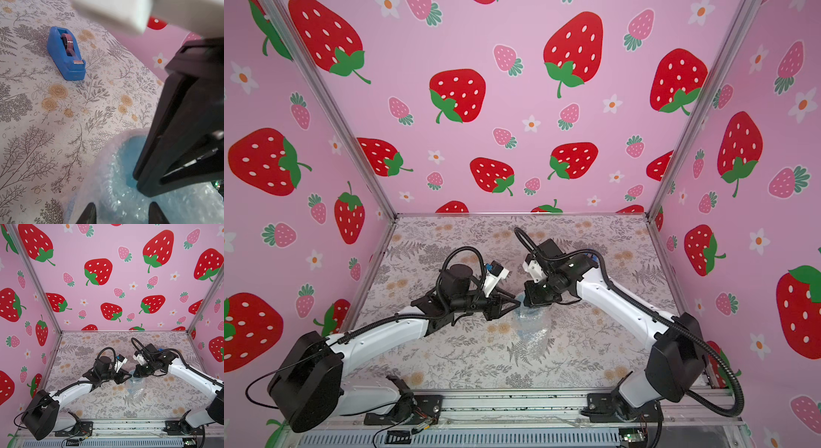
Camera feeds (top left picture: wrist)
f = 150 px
Before I pick it up, is the darker blue tape dispenser at (65, 55) wider than 31mm? Answer: yes
Checking: how far is the darker blue tape dispenser at (65, 55) from my camera right now? Answer: It's roughly 307mm from the lens.
